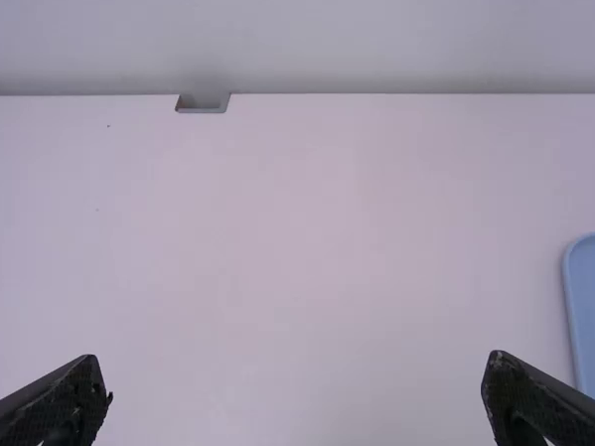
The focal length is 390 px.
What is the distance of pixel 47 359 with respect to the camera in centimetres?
33.1

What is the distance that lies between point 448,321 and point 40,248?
396 mm

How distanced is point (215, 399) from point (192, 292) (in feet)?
0.311

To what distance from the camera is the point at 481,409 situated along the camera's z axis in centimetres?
27.8

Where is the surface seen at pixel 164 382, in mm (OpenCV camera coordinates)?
(-108, 130, 311)

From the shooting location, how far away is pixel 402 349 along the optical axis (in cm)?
30.4

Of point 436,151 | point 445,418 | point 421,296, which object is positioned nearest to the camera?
point 445,418

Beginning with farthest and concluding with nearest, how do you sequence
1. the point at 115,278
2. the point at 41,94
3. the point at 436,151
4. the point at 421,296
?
the point at 41,94 → the point at 436,151 → the point at 115,278 → the point at 421,296

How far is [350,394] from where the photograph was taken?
0.292 meters

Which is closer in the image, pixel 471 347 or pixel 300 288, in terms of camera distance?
pixel 471 347

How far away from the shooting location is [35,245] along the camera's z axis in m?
0.392

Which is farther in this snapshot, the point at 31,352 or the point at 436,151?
the point at 436,151

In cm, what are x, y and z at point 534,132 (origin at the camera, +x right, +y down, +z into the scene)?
(23.9, -9.1, 39.5)

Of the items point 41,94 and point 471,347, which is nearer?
point 471,347

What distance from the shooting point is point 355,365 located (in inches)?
11.90

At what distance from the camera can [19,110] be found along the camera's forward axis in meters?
0.503

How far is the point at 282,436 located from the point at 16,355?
248mm

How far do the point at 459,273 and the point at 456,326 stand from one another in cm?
4.6

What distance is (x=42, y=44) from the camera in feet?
1.529

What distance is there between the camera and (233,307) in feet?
1.104

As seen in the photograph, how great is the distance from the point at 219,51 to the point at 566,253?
1.324 ft

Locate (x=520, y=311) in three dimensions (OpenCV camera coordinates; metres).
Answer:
(0.177, 0.070, 0.309)

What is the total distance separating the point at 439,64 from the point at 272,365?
358mm
